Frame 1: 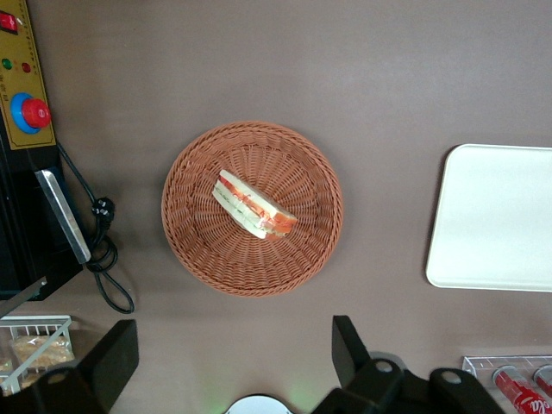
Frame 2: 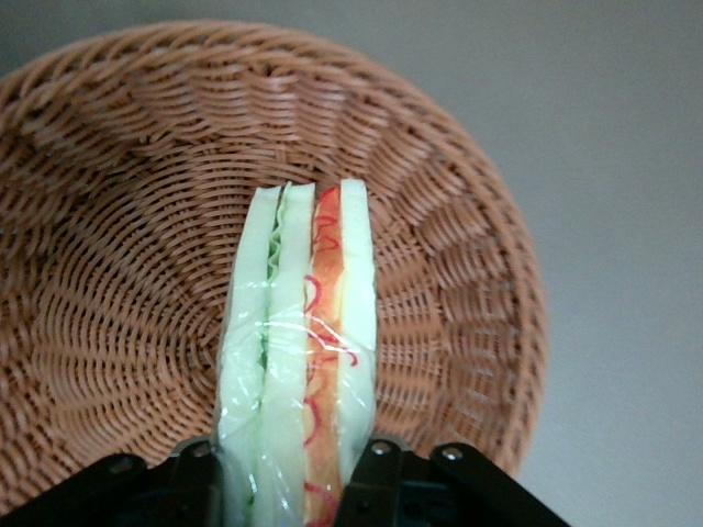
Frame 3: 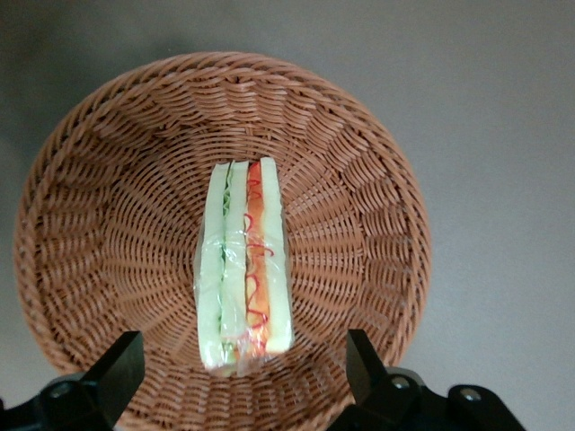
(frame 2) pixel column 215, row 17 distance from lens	219 millimeters.
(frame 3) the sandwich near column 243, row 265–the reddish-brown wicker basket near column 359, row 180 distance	116 millimeters.
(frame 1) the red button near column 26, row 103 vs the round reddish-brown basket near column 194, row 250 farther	The round reddish-brown basket.
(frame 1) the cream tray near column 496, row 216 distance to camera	590 millimeters.
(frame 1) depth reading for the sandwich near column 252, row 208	487 millimeters.
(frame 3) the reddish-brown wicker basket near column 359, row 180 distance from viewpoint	264 millimeters.
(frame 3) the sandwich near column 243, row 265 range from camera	201 millimeters.
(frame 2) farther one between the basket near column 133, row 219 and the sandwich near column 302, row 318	The basket.
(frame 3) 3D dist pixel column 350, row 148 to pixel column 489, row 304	194 millimeters.
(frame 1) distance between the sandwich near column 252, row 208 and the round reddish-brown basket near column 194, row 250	155 millimeters.
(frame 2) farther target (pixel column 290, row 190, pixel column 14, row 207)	Pixel column 14, row 207.
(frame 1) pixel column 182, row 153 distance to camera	512 millimeters.
